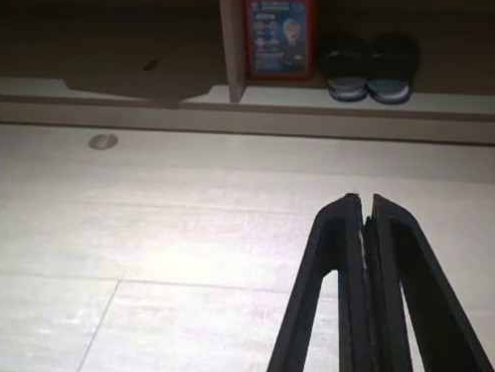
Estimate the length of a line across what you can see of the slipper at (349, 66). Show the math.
Real size ≈ 10.8 cm
Opposite edges: (318, 66), (369, 66)
Apparent size = 369 - 318 = 51 px
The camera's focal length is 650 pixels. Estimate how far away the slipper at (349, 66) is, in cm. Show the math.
Depth = focal length · real size / apparent size = 650 · 10.8 / 51 = 137.6 cm
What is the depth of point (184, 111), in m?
1.344
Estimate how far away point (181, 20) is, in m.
1.619
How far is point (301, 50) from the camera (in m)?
1.346
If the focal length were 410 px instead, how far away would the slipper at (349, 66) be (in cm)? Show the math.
Depth = focal length · real size / apparent size = 410 · 10.8 / 51 = 86.8 cm
